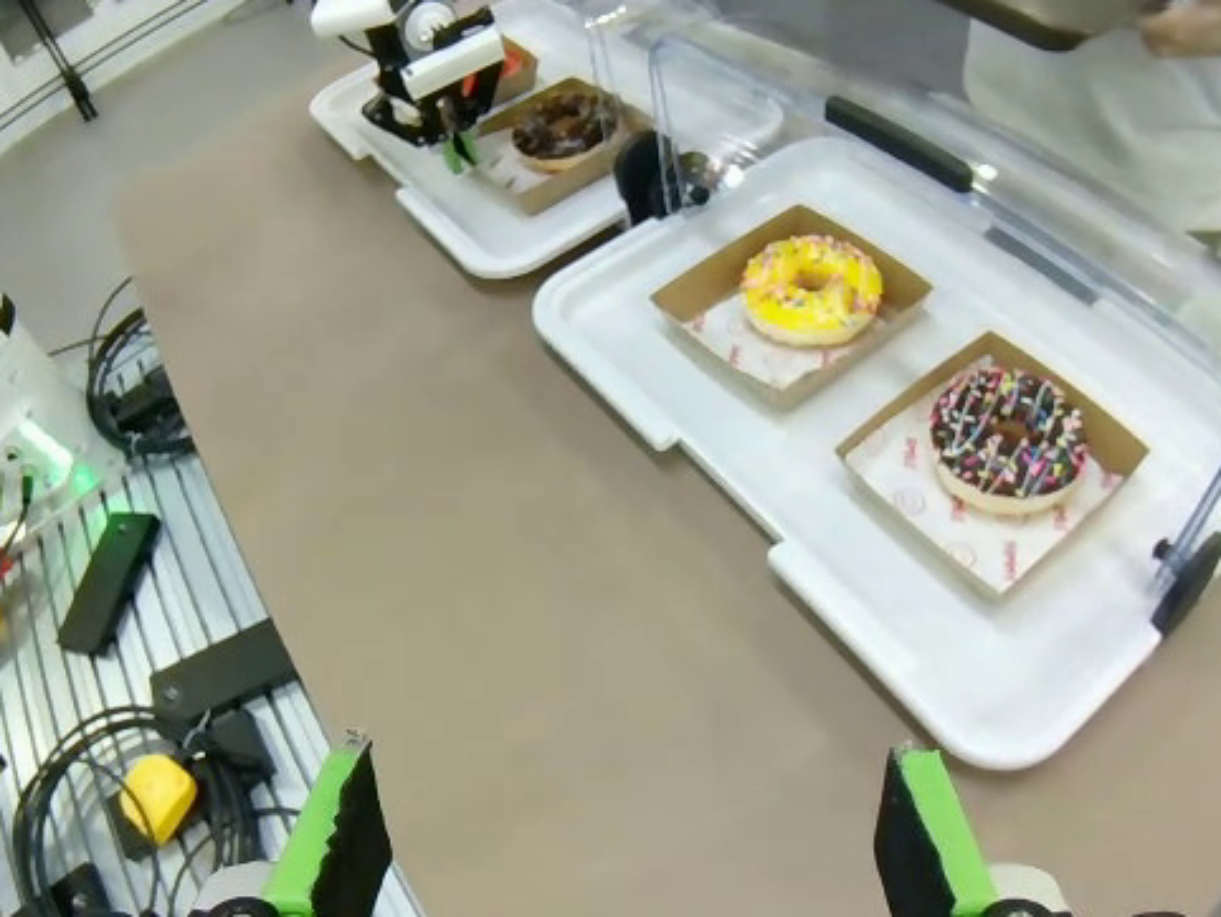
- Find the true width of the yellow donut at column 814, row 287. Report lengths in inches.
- 3.7 in.
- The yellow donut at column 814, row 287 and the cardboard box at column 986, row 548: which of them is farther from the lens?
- The yellow donut.
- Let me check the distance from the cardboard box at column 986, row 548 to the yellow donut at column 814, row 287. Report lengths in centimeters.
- 21.5 cm.
